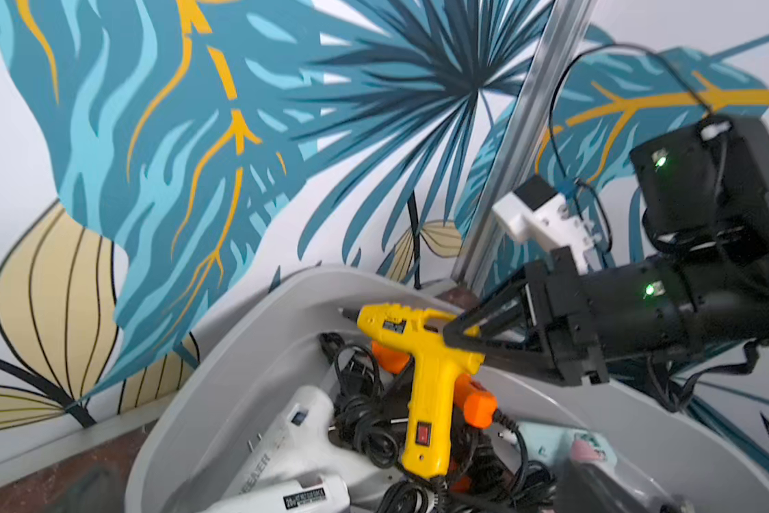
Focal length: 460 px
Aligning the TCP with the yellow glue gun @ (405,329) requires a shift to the right.
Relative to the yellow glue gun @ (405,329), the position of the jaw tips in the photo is lower.
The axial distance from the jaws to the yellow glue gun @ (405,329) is 25.7 cm.
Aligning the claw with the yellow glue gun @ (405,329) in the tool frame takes 5.9 cm to the right and 17.1 cm down.
